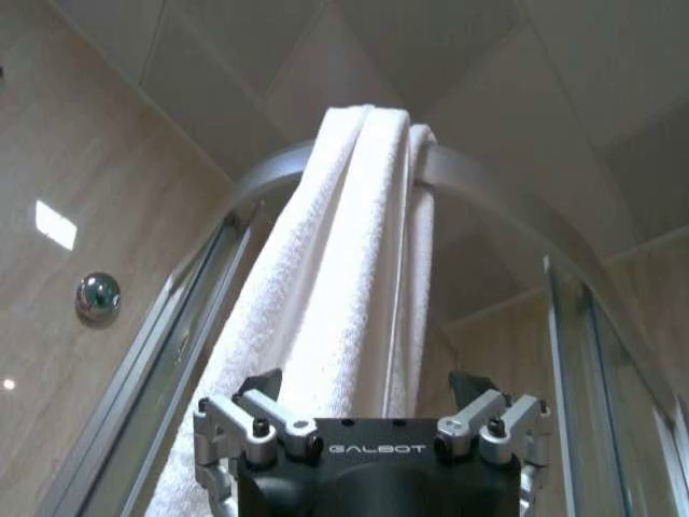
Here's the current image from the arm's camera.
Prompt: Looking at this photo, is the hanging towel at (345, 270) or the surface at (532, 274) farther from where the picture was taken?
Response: The surface at (532, 274)

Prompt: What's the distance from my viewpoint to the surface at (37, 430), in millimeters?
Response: Approx. 737 millimeters

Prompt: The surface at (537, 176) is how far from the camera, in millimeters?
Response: Approx. 901 millimeters

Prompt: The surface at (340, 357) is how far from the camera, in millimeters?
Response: Approx. 270 millimeters

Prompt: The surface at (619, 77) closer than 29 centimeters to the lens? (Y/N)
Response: N

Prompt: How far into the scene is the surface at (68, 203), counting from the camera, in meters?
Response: Approx. 0.879 meters

